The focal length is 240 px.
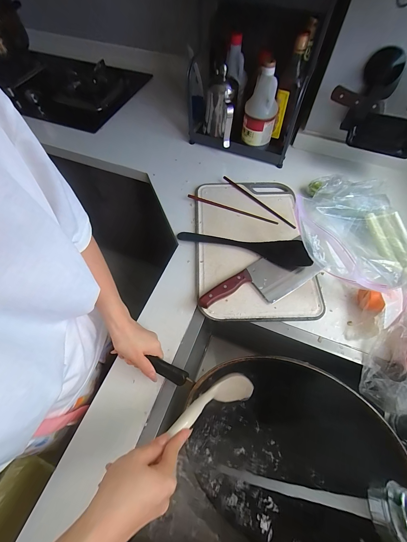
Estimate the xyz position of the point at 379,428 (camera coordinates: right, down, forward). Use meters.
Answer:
(0.292, 0.262, 0.397)

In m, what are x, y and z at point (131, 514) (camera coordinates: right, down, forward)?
(-0.067, 0.225, 0.221)

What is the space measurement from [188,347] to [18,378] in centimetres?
28.8

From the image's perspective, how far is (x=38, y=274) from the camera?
25.7 cm

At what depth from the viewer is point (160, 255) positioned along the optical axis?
37.43 inches

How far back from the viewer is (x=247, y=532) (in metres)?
0.400

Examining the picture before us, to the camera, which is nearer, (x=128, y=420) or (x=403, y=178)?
(x=128, y=420)

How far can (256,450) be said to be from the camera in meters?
0.446

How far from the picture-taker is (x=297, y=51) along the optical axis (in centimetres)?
55.4

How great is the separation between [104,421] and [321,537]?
388 millimetres

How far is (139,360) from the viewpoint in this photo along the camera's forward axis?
0.408 meters

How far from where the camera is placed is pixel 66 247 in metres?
0.303

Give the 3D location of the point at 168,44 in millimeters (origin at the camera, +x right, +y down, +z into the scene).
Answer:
(-116, -758, 799)

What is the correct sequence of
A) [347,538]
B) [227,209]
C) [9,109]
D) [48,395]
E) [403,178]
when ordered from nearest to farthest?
[9,109], [48,395], [347,538], [227,209], [403,178]

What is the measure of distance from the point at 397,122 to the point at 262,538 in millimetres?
898

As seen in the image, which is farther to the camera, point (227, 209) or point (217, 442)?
point (227, 209)

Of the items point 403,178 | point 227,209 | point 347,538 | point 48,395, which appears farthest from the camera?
point 403,178

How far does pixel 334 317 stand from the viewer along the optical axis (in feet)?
1.634

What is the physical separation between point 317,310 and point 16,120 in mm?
545

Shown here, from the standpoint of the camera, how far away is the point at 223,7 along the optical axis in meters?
0.524

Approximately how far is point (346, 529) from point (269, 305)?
0.354m

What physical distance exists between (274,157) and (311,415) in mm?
654

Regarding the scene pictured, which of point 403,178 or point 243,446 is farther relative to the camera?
point 403,178
